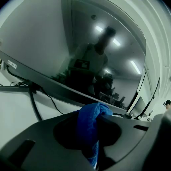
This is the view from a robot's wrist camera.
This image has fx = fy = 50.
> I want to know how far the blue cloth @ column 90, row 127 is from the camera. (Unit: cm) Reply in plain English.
The blue cloth @ column 90, row 127 appears at a camera distance of 6 centimeters.
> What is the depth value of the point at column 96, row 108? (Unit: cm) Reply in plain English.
From where the picture was taken, the point at column 96, row 108 is about 8 centimeters away.
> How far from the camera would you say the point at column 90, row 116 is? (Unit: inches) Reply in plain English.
The point at column 90, row 116 lies at roughly 3 inches from the camera.
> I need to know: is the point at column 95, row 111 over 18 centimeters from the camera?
No.
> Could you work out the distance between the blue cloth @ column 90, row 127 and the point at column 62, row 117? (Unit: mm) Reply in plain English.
The point at column 62, row 117 lies at a distance from the blue cloth @ column 90, row 127 of about 44 millimeters.
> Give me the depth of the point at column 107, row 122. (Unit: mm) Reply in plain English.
The point at column 107, row 122 sits 56 millimeters from the camera.
